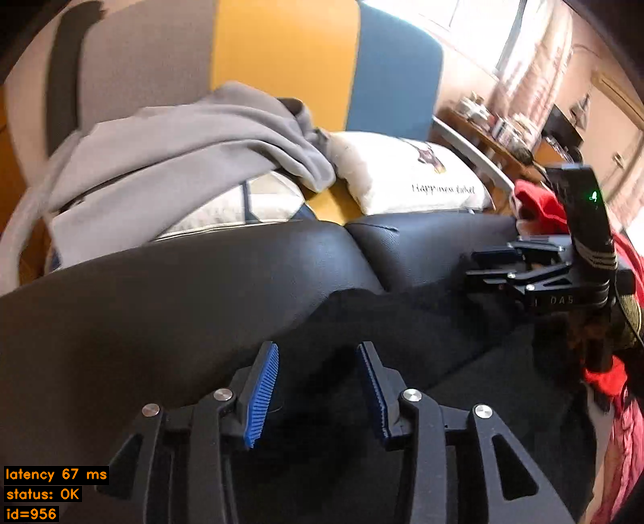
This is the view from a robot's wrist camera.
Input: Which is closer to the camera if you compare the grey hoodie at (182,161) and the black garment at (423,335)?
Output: The black garment.
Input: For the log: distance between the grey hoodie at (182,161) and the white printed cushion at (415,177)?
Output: About 481 mm.
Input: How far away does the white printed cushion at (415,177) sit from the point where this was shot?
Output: About 509 mm.
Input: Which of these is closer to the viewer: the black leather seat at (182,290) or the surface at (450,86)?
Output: The black leather seat at (182,290).
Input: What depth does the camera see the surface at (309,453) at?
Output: About 107 mm.
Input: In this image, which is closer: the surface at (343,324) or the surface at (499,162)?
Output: The surface at (343,324).
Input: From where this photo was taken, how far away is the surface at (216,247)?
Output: About 191 mm.
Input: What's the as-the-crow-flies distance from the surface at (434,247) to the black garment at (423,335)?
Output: About 126 mm.
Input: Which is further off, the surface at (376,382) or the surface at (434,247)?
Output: The surface at (434,247).
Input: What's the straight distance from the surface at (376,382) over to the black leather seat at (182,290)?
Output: About 148 mm.
